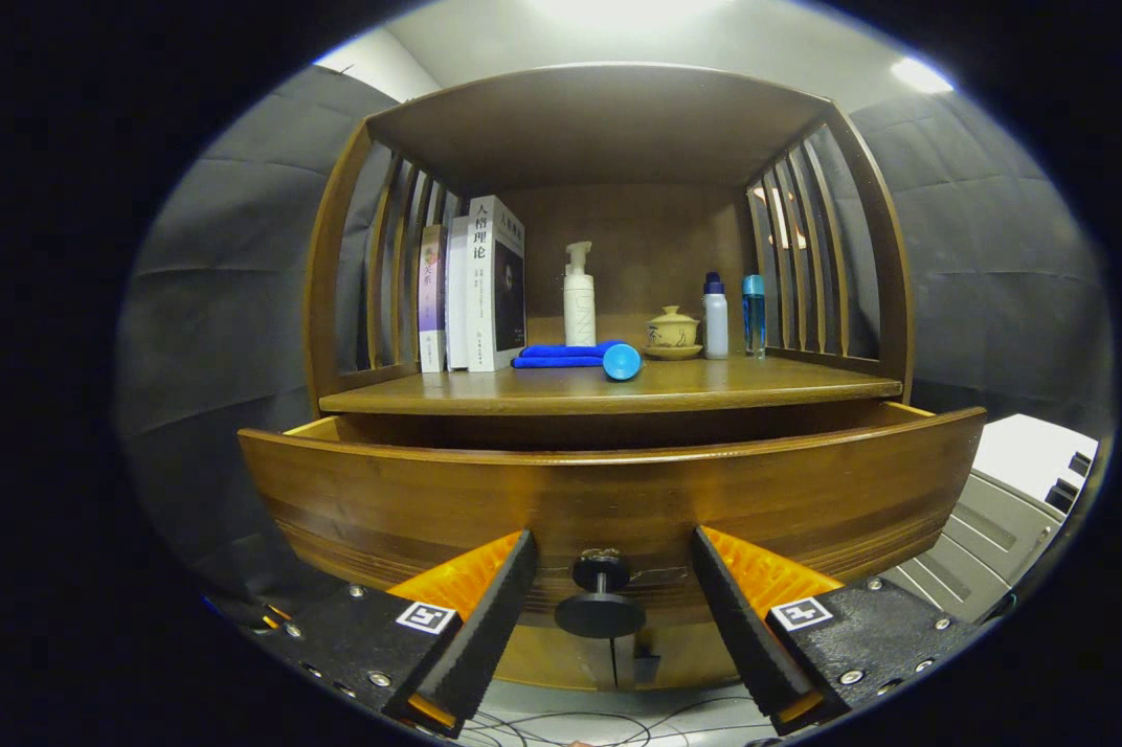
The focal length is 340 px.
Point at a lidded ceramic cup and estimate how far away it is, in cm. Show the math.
Pixel: (673, 332)
Edges: (646, 333), (698, 333)
Size in the image = 698 - 646 = 52 px
Real size ≈ 7.3 cm
Distance = focal length * real size / size in the image = 340 * 7.3 / 52 = 47.7 cm
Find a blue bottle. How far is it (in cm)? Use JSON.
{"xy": [754, 315], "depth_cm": 47.6}
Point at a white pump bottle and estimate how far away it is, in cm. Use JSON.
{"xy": [580, 297], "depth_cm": 45.8}
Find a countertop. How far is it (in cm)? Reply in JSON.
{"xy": [768, 388], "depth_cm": 23.5}
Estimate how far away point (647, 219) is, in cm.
52.7
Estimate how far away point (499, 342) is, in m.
0.43
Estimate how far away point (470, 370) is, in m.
0.41
